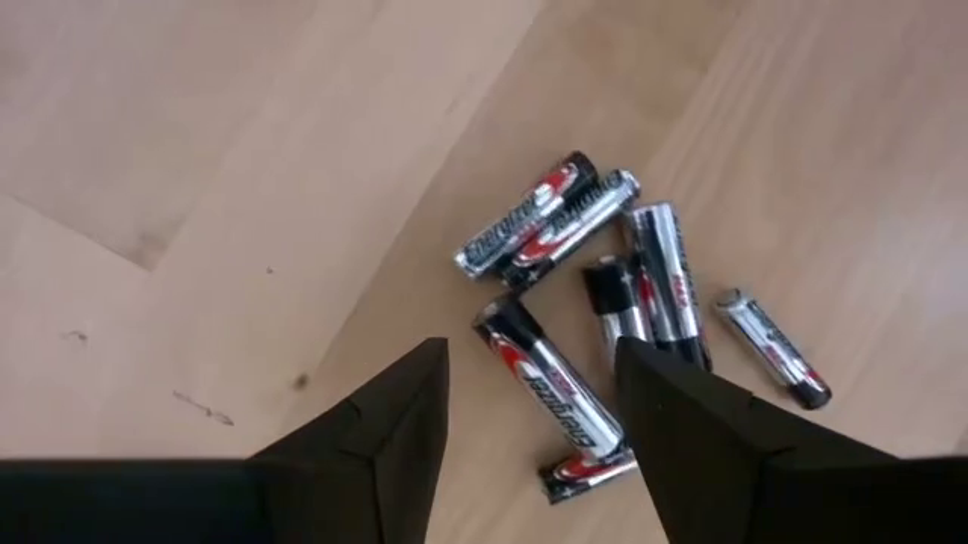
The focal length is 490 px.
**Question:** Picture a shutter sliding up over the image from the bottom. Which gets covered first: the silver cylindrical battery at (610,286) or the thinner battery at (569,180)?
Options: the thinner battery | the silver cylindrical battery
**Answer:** the silver cylindrical battery

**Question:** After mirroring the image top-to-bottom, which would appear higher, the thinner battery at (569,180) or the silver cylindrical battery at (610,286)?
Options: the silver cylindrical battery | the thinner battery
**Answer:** the silver cylindrical battery

